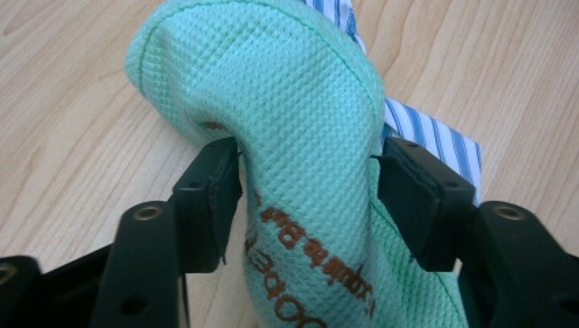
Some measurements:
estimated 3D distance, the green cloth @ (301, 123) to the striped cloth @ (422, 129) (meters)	0.07
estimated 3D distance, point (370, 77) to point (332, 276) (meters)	0.06
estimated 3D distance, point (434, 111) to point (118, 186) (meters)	0.16
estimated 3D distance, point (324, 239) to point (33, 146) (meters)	0.15
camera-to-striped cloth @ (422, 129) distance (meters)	0.12
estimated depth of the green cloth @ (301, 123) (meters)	0.08
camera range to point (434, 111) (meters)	0.15
